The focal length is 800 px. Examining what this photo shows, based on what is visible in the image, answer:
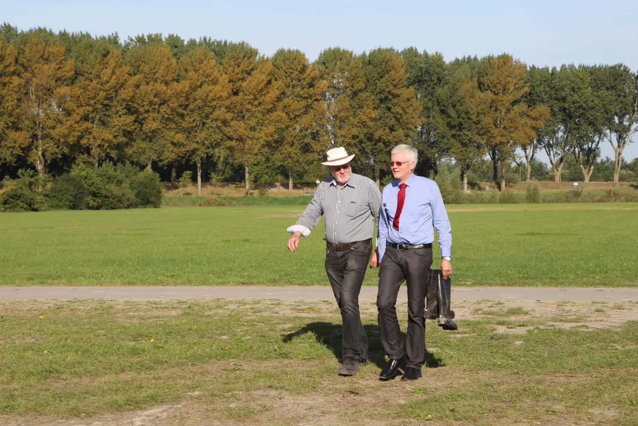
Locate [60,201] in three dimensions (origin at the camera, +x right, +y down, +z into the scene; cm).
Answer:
(-2079, -89, 6455)

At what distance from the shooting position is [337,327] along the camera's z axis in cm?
1001

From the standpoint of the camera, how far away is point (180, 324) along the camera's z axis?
1024 cm

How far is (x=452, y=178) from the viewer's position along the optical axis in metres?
77.9

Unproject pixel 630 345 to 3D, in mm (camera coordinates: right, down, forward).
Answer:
(3269, 1393, 8455)

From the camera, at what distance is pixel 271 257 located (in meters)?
21.6

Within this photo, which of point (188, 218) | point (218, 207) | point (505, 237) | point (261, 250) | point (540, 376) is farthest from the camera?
point (218, 207)

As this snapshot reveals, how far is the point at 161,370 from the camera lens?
743 cm

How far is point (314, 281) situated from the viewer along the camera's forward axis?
52.3ft

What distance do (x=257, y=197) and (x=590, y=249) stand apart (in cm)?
5685

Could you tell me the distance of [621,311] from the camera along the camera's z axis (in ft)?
36.8

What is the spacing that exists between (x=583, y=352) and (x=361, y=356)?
2.27 metres

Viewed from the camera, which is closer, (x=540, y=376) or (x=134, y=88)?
(x=540, y=376)

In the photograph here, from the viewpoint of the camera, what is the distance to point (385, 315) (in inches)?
290

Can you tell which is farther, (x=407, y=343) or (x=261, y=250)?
(x=261, y=250)

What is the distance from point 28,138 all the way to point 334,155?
229 ft

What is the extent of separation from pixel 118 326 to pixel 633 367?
603cm

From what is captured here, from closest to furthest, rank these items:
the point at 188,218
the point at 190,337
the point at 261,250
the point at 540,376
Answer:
the point at 540,376, the point at 190,337, the point at 261,250, the point at 188,218

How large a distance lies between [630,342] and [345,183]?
11.9ft

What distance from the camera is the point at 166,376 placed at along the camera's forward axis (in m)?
7.20

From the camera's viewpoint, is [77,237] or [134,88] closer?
[77,237]

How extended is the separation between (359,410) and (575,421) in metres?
1.54

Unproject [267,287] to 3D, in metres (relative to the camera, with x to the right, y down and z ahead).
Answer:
(-0.95, 1.38, 14.84)
